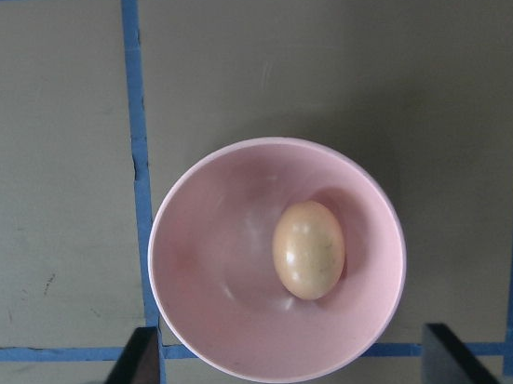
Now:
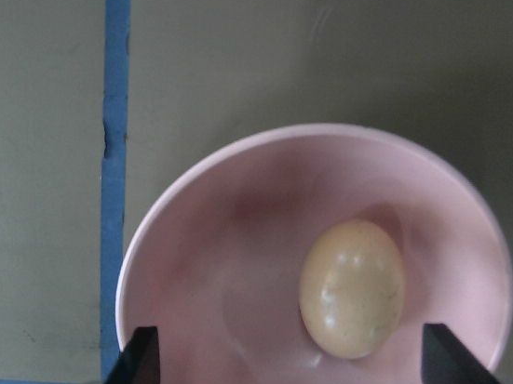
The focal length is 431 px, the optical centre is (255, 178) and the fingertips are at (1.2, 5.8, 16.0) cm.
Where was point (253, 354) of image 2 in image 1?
[247, 304]
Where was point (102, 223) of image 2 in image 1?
[138, 225]
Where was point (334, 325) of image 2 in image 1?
[295, 274]
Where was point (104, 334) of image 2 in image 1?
[147, 306]
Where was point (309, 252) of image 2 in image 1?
[277, 228]
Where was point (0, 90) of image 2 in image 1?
[64, 143]
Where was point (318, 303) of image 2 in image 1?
[284, 261]
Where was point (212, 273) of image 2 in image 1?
[215, 248]
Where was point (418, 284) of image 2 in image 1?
[358, 243]
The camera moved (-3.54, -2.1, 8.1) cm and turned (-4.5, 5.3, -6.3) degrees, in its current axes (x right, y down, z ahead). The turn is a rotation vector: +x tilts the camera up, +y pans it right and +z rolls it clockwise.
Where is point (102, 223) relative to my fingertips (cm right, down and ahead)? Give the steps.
Same point in image 1: (138, 225)
Lens distortion: small
Corrected for the turn = (138, 225) rotated by (4.5, -5.3, 6.3) degrees = (92, 176)
Shift in y = 176 - 223 = -47 px
Pixels from centre = 176 - 178 = -2 px
Depth = (focal length * move down - pixels from centre * move ahead) / shift = (431 * (-2.1) - (-2) * 8.1) / (-47) = (-905.1 - (-16.2)) / (-47) = -888.9 / (-47) = 18.9 cm
Right of the camera = (x - centre x) * depth / focal length = (102 - 255) * 18.9 / 431 = -6.7 cm
Down from the camera = (y - centre y) * depth / focal length = (223 - 178) * 18.9 / 431 = 2.0 cm
From the fingertips = (right, down, depth) - fingertips = (-6.7, 2.0, 18.9) - (1.2, 5.8, 16.0) = (-7.9, -3.8, 2.9) cm
If I closed now, would that point be between the fingertips? no
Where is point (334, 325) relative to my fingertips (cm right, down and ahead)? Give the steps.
Same point in image 1: (295, 274)
Lens distortion: small
Corrected for the turn = (295, 274) rotated by (4.5, -5.3, 6.3) degrees = (246, 240)
Shift in x = 246 - 334 = -88 px
Pixels from centre = 246 - 255 = -9 px
Depth = (focal length * move right - pixels from centre * move ahead) / shift = (431 * (-3.54) - (-9) * 8.1) / (-88) = (-1525.74 - (-72.9)) / (-88) = -1452.84 / (-88) = 16.5 cm
Right of the camera = (x - centre x) * depth / focal length = (334 - 255) * 16.5 / 431 = 3.0 cm
Down from the camera = (y - centre y) * depth / focal length = (325 - 178) * 16.5 / 431 = 5.6 cm
From the fingertips = (right, down, depth) - fingertips = (3.0, 5.6, 16.5) - (1.2, 5.8, 16.0) = (1.8, -0.2, 0.5) cm
If I closed now, would that point be between the fingertips? maybe
